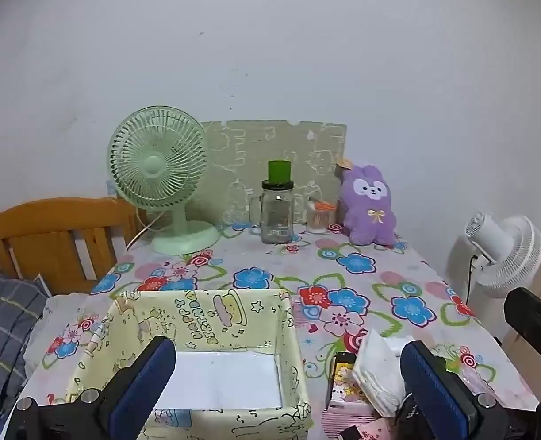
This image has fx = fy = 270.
**Question:** Find the distance between the yellow box at pixel x=213, y=438 and the camera.
**Answer:** approx. 146 mm

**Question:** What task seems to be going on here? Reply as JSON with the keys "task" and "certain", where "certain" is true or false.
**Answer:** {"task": "picking up or sorting items beside an open box on a table", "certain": false}

**Question:** What distance is the spot at x=350, y=199 from the camera at?
**Answer:** approx. 647 mm

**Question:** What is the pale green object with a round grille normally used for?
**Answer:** It is a fan, used to blow air and keep people cool.

**Question:** Compared with the spot at x=127, y=285, is the spot at x=348, y=354 closer to the camera?
**Answer:** yes

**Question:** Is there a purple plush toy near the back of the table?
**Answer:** Yes, there is.

**Question:** Please verify whether the lens is less than 380 mm from the spot at x=129, y=301.
**Answer:** yes

